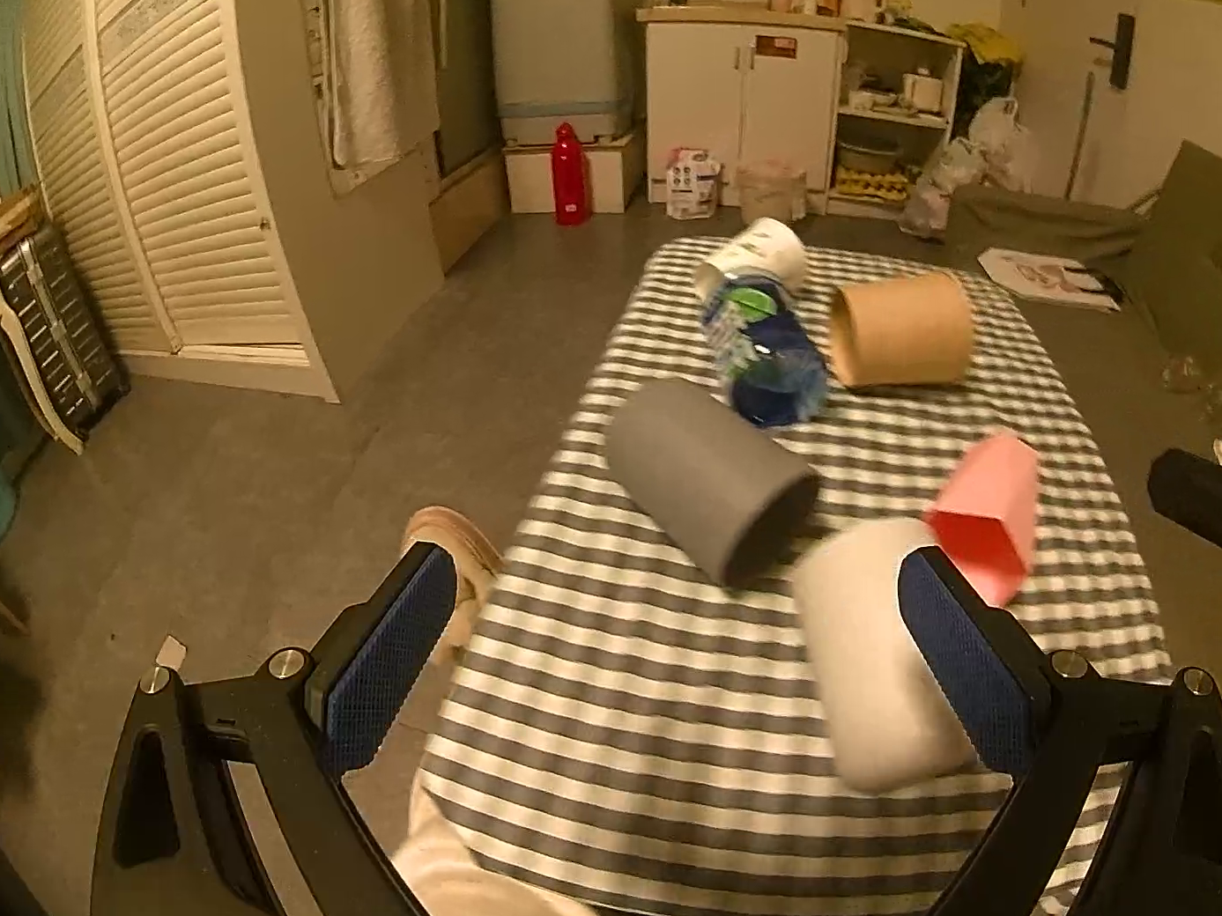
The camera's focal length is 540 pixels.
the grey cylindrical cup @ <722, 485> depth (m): 0.232
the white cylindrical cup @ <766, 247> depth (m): 0.437
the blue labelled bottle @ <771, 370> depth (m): 0.321
